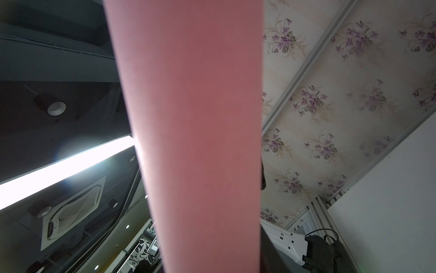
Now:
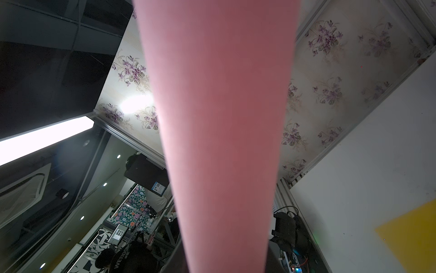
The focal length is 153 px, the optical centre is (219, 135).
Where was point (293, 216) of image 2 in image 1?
[333, 241]
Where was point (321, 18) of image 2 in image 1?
[349, 21]
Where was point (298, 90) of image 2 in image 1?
[328, 98]
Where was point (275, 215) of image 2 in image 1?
[307, 238]
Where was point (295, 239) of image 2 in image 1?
[333, 270]
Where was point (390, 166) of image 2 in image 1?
out of view
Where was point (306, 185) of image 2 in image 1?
[347, 206]
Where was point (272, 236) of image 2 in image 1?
on the gripper
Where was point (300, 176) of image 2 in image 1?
[340, 194]
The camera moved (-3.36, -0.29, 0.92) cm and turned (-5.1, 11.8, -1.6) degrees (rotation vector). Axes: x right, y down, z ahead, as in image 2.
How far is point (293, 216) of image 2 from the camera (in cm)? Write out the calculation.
In image 1: (333, 241)
Lens distortion: small, but non-square pixels can throw off triangulation
Estimated depth ≈ 60.6 cm
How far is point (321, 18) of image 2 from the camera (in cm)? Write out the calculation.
In image 1: (349, 21)
Lens distortion: small, but non-square pixels can throw off triangulation
Estimated depth ≈ 56.6 cm
